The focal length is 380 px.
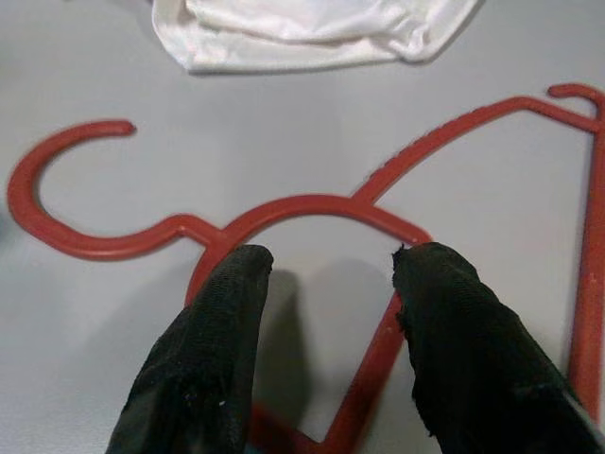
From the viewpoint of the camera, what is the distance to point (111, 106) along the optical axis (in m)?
0.16

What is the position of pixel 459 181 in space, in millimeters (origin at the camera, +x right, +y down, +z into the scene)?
(64, -17, 151)

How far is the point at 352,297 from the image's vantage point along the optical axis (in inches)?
4.58

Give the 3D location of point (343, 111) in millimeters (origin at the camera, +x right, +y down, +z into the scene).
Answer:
(20, -51, 172)

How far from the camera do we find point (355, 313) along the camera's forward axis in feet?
0.37

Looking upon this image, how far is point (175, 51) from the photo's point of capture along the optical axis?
0.620 feet

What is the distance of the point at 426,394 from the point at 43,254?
11.4cm

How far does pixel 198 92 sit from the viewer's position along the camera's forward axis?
171 mm

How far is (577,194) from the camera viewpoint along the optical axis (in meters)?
0.15

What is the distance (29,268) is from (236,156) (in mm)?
77

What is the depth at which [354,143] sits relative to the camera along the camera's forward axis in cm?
15.9

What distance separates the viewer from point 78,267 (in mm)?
114

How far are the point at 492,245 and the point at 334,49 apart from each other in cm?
13.3

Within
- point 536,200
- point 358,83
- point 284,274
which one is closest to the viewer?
point 284,274

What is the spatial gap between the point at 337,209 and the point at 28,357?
99 mm

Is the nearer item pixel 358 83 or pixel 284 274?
pixel 284 274

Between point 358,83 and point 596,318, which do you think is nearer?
point 596,318

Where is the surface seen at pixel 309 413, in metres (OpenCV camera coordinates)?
(0.002, 0.049, 0.096)

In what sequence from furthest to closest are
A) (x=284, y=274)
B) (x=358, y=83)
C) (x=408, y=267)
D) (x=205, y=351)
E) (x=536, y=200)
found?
(x=358, y=83) > (x=536, y=200) > (x=284, y=274) > (x=408, y=267) > (x=205, y=351)

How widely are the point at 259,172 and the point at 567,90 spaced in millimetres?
175

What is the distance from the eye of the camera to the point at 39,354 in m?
0.10

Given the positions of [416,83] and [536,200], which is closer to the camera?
[536,200]

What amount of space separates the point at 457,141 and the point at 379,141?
3.6 cm
